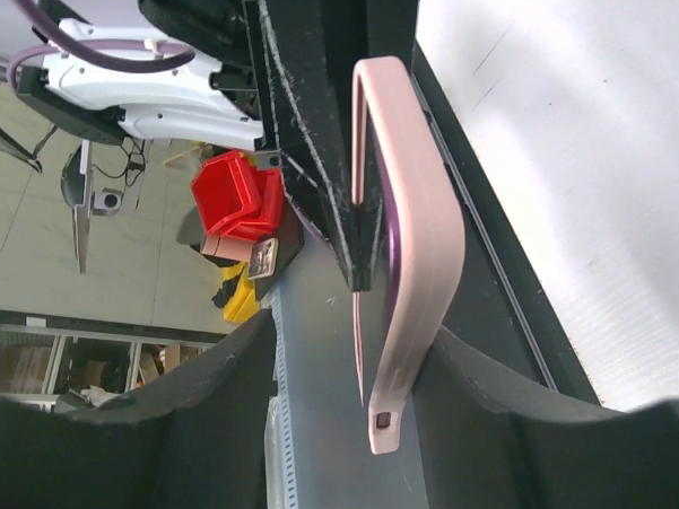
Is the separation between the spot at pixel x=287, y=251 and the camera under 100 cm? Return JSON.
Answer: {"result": true}
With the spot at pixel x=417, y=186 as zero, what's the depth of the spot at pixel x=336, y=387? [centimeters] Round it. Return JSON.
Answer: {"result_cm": 52}
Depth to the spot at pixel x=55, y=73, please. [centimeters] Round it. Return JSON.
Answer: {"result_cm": 37}
